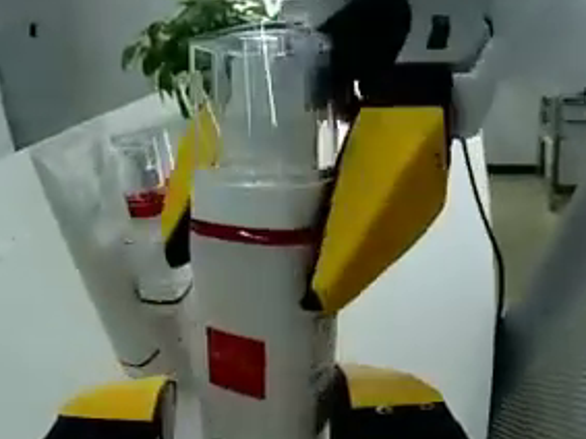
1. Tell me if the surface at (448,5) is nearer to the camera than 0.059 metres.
No.
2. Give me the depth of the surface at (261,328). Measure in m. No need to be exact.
0.09
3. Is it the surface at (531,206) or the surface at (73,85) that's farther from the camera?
surface at (73,85)
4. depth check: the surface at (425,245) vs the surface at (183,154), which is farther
surface at (425,245)
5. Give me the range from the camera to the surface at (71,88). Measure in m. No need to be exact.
2.98
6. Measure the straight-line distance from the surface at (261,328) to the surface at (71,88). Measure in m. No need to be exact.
3.51
